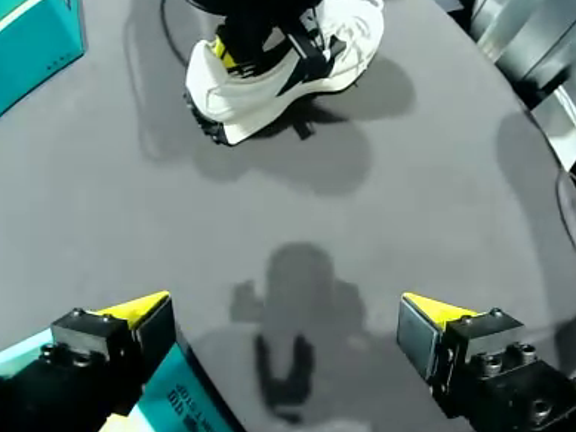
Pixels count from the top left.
65 cm — is point 305,278 closer than that to the camera?
Answer: yes
Depth of point 437,281 from the viewer? Report lengths in cm. Round it. Digits only.
Answer: 33
distance from camera to point 64,272? Report lengths in cm. Round it. Digits only.
Answer: 31
How far is point 421,386 from me, looking through this camera? Report lengths in cm. Round it. Digits only.
Answer: 30
Point 141,423: less than 35 cm from camera?
Answer: yes
How long would a straight line from point 501,34 to point 141,423 be? Report lengths in cm. Round it. Digits only.
Answer: 95
So how much further back is point 501,34 than point 421,6, then? Report lengths in cm. Round it. Digits only.
Answer: 12
